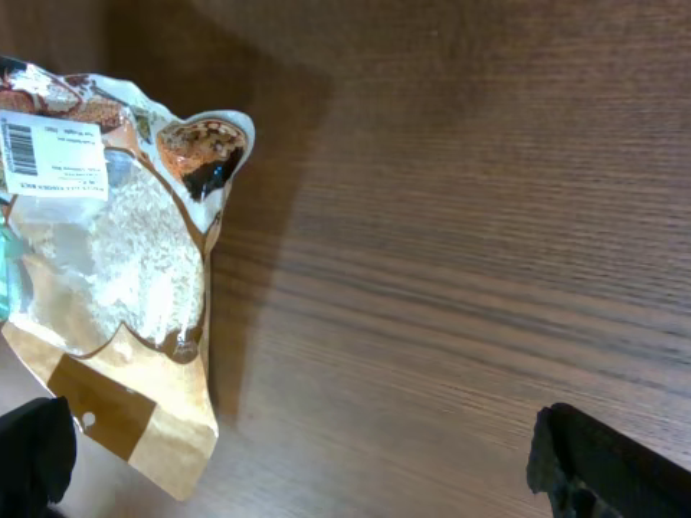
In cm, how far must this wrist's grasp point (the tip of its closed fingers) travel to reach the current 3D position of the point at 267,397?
16.5

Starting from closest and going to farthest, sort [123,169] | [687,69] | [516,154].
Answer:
[687,69] < [516,154] < [123,169]

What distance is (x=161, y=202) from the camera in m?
0.200

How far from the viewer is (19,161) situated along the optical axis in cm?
20.4

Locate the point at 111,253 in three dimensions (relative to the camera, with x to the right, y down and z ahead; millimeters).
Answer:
(-120, -3, 228)

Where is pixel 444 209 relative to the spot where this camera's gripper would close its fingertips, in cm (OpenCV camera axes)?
(4.6, -5.3, 8.1)

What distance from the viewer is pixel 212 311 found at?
0.812 ft

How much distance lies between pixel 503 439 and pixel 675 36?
0.148 m

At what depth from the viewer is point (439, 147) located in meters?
0.168

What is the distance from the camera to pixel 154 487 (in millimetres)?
339

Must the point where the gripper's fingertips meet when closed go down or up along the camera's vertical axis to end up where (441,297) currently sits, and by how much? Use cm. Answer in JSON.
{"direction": "up", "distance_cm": 2.0}

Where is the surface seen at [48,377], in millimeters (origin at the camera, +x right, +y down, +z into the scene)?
(-187, 75, 275)

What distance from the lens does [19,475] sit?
0.246ft

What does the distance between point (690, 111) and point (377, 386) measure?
14.8cm

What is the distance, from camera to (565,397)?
179mm

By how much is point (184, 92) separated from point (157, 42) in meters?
0.026

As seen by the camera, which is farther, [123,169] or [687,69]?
[123,169]

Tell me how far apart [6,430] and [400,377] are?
16.0cm

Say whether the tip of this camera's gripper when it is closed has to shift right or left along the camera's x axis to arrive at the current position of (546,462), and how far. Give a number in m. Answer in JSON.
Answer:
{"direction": "right", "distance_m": 0.049}

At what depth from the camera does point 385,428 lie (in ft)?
0.727

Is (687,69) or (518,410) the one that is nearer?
(687,69)

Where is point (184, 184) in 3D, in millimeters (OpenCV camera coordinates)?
(-67, -31, 189)

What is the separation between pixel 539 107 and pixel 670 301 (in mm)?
72

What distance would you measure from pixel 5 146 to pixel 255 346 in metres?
0.154

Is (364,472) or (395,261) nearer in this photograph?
(395,261)

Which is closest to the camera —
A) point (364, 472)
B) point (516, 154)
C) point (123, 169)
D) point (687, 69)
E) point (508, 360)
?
point (687, 69)

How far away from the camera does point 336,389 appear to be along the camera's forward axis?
0.227 m
